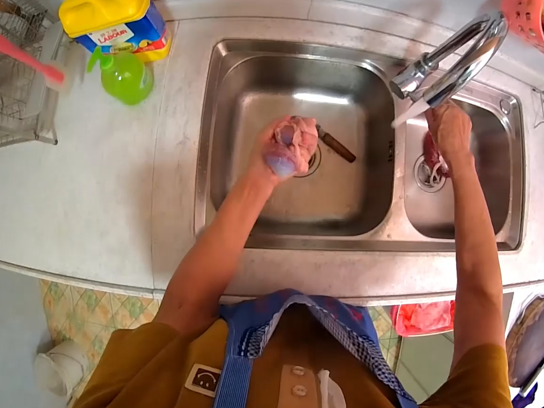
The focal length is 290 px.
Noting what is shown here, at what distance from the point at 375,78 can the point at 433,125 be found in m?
0.219

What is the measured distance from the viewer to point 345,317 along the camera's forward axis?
0.328m

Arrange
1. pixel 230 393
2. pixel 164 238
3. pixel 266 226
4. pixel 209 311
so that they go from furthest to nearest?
1. pixel 266 226
2. pixel 164 238
3. pixel 209 311
4. pixel 230 393

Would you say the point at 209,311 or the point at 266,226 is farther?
the point at 266,226

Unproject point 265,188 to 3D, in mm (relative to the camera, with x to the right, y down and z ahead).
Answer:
(-10, -22, 412)

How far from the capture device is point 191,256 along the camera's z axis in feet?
1.219

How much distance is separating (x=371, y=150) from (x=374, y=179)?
0.240 ft

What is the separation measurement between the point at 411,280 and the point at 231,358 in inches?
16.57

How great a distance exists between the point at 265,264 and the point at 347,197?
305 mm

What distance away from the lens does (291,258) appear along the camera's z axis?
50.2 centimetres

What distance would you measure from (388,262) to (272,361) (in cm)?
34.9

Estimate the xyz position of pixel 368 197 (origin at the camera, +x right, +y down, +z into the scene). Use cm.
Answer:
(23.5, -1.7, 67.8)

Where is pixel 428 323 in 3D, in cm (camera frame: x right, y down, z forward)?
(41.0, 32.1, 63.8)

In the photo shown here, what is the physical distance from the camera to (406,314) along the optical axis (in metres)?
0.664

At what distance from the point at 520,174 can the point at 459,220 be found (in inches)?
16.76

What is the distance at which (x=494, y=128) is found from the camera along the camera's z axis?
0.663 metres

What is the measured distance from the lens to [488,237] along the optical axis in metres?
0.298

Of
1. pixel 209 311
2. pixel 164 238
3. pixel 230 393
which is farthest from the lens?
pixel 164 238

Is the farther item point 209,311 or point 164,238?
point 164,238

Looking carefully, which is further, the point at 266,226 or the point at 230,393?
the point at 266,226

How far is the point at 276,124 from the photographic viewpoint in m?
0.425

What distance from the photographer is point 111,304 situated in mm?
1333

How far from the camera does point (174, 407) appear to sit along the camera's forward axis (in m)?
0.167
